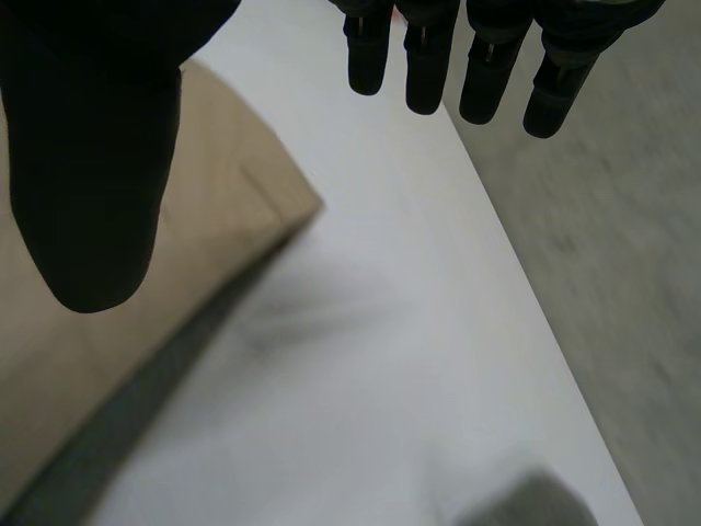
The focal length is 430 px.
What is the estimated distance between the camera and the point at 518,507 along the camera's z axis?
412 mm

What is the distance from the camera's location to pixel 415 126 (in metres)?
0.63

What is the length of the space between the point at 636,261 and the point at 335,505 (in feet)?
1.68

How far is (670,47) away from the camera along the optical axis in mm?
532

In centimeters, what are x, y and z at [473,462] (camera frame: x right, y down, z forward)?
(11.8, 19.0, 40.0)

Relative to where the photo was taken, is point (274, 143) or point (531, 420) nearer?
point (274, 143)

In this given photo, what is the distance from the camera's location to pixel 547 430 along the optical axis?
0.52m

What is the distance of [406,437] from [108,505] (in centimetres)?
22.5

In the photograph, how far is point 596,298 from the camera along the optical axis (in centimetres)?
60.9

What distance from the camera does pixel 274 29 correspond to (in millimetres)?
492

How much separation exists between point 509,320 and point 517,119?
319 millimetres

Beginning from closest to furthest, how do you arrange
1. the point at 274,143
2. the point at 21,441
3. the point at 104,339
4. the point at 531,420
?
1. the point at 21,441
2. the point at 104,339
3. the point at 274,143
4. the point at 531,420

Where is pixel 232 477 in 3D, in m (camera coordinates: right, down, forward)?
(-0.069, 0.131, 0.258)

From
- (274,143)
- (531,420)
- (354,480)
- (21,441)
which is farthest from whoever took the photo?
(531,420)

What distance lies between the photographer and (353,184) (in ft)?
1.51

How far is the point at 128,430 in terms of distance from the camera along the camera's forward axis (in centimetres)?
23.4

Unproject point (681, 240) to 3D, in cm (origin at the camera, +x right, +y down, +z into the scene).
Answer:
(42.0, -2.4, 53.6)

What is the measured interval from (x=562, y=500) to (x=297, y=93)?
20.98 inches

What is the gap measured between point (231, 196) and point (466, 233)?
355mm

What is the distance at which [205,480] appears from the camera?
0.812 ft

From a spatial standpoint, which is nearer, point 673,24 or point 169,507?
point 169,507

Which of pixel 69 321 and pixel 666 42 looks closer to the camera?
pixel 69 321

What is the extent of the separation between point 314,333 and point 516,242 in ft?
1.50
